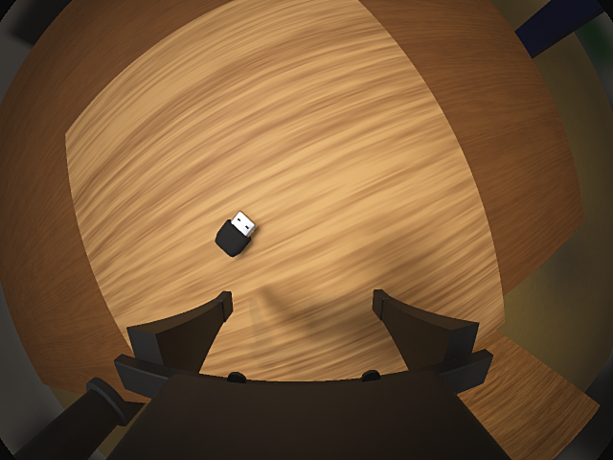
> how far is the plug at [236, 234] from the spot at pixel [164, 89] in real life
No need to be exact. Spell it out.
Sixteen centimetres.
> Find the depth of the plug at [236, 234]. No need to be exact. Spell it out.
Sixteen centimetres.
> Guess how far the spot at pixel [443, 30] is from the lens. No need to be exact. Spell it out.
Fifteen centimetres.
